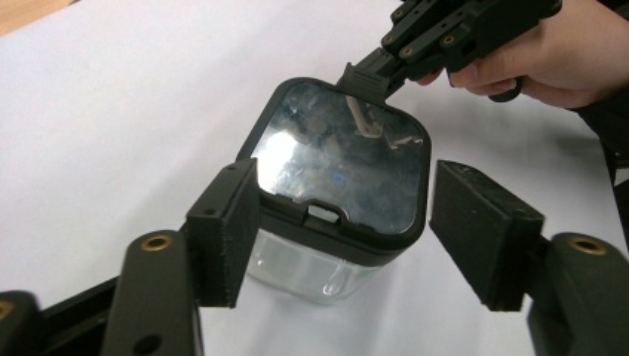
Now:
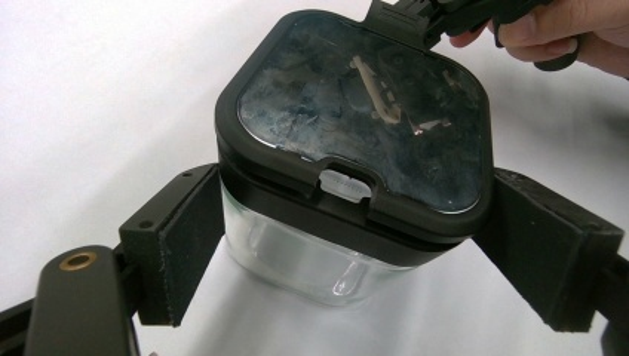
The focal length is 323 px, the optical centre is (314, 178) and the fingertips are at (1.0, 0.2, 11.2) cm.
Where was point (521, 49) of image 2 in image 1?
[472, 88]
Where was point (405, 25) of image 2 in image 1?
[371, 85]
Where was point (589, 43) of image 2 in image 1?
[528, 81]
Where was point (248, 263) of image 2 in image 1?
[253, 270]
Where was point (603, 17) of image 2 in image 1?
[527, 66]
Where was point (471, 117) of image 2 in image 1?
[415, 161]
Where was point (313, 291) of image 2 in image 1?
[306, 292]
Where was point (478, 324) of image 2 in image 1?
[443, 316]
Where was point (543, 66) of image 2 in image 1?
[494, 98]
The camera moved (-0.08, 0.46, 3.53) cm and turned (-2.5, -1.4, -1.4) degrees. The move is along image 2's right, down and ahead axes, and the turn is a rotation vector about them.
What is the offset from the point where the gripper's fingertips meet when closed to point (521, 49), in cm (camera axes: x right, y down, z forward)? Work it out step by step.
Same point in image 1: (472, 88)
Lens distortion: small
Corrected for the turn = (472, 88) rotated by (2.5, 1.4, 1.4) degrees = (486, 75)
Shift in x = 486 - 521 = -35 px
Pixels from centre = 486 - 314 = 172 px
Depth = (focal length * move right - pixels from centre * move ahead) / shift = (323 * (-0.08) - 172 * 3.53) / (-35) = (-25.84 - 607.16) / (-35) = -633 / (-35) = 18.1 cm
Right of the camera = (x - centre x) * depth / focal length = (521 - 314) * 18.1 / 323 = 11.6 cm
Down from the camera = (y - centre y) * depth / focal length = (49 - 178) * 18.1 / 323 = -7.2 cm
From the fingertips = (right, down, depth) - fingertips = (11.6, -7.2, 18.1) - (1.0, 0.2, 11.2) = (10.6, -7.4, 6.9) cm
Between the fingers? no
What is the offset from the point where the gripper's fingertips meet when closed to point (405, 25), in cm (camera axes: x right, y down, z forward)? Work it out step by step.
Same point in image 1: (371, 85)
Lens distortion: small
Corrected for the turn = (371, 85) rotated by (2.5, 1.4, 1.4) degrees = (382, 71)
Shift in y = 71 - 25 = 46 px
Pixels from centre = 71 - 178 = -107 px
Depth = (focal length * move down - pixels from centre * move ahead) / shift = (323 * 0.46 - (-107) * 3.53) / 46 = (148.58 - (-377.71)) / 46 = 526.29 / 46 = 11.4 cm
Right of the camera = (x - centre x) * depth / focal length = (405 - 314) * 11.4 / 323 = 3.2 cm
Down from the camera = (y - centre y) * depth / focal length = (25 - 178) * 11.4 / 323 = -5.4 cm
From the fingertips = (right, down, depth) - fingertips = (3.2, -5.4, 11.4) - (1.0, 0.2, 11.2) = (2.2, -5.6, 0.2) cm
Between the fingers? no
